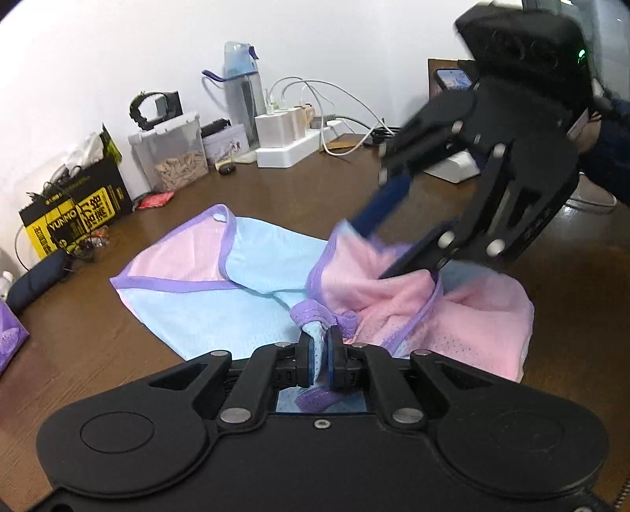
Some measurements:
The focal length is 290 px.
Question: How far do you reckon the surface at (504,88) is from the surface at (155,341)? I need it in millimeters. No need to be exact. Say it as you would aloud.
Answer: Two hundred ninety-three millimetres.

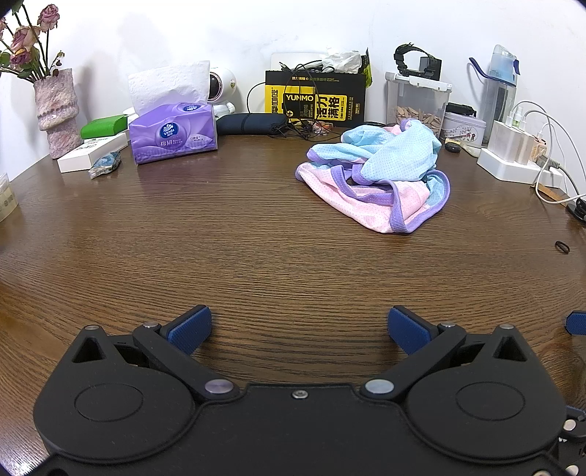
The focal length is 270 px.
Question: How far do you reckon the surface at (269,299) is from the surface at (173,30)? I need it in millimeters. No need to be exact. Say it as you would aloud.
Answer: Six hundred forty-four millimetres.

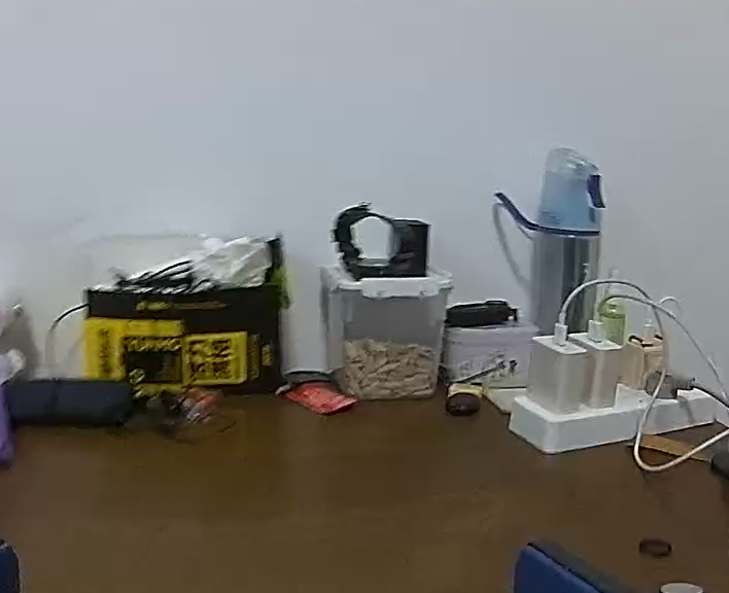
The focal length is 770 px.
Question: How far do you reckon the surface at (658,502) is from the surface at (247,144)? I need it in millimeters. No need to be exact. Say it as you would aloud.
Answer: Five hundred three millimetres.

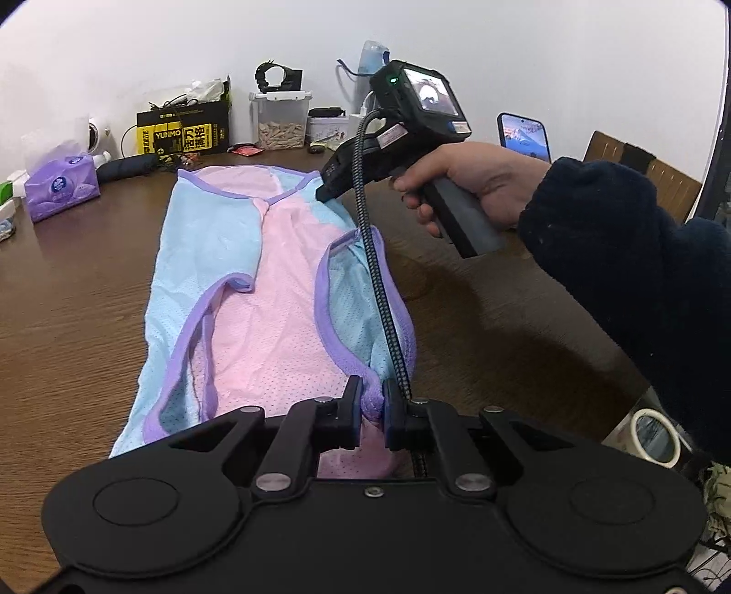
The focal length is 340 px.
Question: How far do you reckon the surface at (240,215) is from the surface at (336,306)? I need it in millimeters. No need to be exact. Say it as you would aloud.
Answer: One hundred eighty millimetres.

